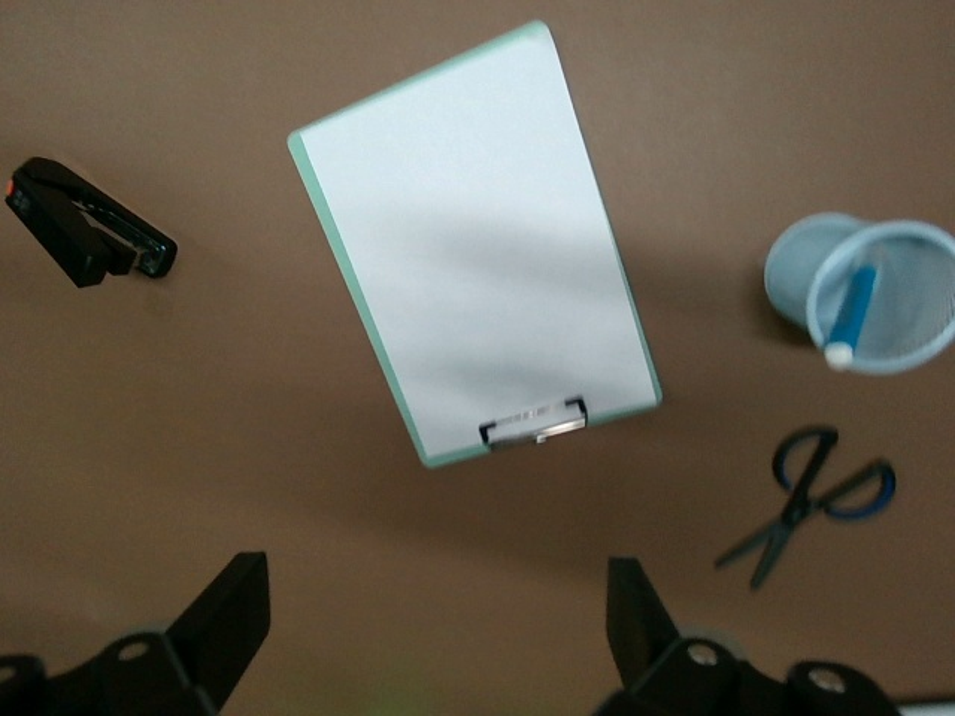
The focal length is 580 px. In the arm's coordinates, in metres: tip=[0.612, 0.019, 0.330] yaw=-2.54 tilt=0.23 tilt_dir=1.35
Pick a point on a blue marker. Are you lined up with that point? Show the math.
Blue marker: at (843, 339)
Going straight down, the gripper lands at: (530, 326)
Error right in the image: about 0.196 m
Error up in the image: about 0.020 m (as if seen from straight overhead; perspective puts the point's pixel below the landing spot)
Image right, in the arm's axes = (cos(yaw), sin(yaw)) = (cos(-2.54), sin(-2.54)) = (-0.824, -0.566)
Image up, in the arm's axes = (-sin(yaw), cos(yaw)) = (0.566, -0.824)
Move = error right * image right + error up * image up = 0.196 * (-0.824, -0.566) + 0.020 * (0.566, -0.824) = (-0.150, -0.127) m
Target = tip + move = (0.612, 0.019) + (-0.150, -0.127) = (0.462, -0.108) m
Length of the move = sqrt((-0.150)^2 + (-0.127)^2) = 0.197 m
Lined up (within 0.02 m)? 0.197 >= 0.02, so no
